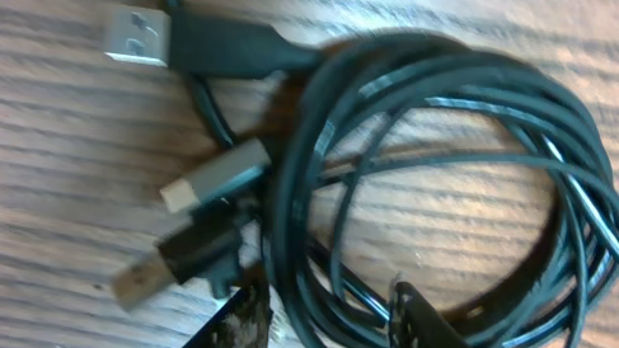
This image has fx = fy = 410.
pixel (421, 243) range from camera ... 0.134 m
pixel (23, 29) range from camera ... 0.104 m
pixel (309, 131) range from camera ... 0.108 m
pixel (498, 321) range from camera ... 0.138 m
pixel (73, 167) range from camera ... 0.113 m
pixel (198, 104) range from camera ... 0.112 m
